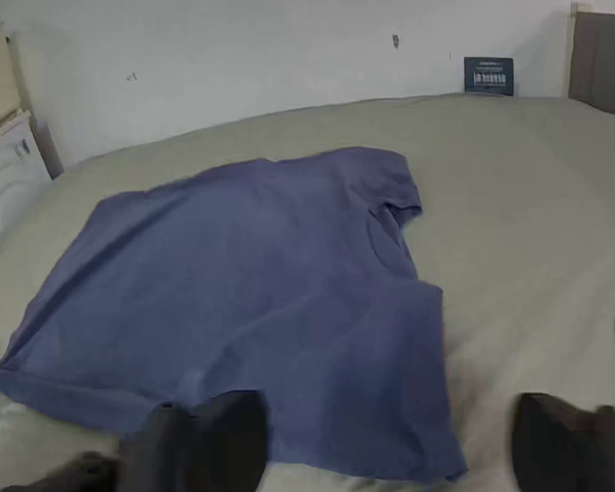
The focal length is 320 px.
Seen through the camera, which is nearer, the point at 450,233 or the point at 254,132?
the point at 450,233

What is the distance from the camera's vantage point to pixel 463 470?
159mm

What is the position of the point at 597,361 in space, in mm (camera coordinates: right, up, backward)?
(227, -97, -176)

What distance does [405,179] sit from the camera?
41.2 cm

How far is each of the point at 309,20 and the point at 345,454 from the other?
108.7 cm

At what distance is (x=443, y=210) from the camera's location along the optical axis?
0.378m

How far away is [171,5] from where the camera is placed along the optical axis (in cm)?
88.1

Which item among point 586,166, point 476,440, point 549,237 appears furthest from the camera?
point 586,166

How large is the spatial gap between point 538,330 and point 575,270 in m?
0.095

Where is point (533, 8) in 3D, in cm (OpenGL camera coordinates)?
(66.5, 79.3, -67.9)

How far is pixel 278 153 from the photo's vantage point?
65.9 cm

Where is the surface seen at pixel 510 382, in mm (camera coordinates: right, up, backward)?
(147, -106, -196)

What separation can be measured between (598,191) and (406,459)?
436 mm

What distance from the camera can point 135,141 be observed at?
1221 millimetres

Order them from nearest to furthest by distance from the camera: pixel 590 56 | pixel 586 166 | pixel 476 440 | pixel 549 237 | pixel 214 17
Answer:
pixel 476 440 < pixel 549 237 < pixel 586 166 < pixel 590 56 < pixel 214 17

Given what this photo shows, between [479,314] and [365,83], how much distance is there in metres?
0.932

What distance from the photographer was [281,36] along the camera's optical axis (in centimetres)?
91.8

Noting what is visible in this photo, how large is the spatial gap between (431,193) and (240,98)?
0.884 meters

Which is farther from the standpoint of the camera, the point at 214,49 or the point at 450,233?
the point at 214,49

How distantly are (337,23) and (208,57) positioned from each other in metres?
0.451

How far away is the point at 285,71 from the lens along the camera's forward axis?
3.233 ft

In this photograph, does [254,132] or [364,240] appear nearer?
[364,240]

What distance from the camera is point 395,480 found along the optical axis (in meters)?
0.173
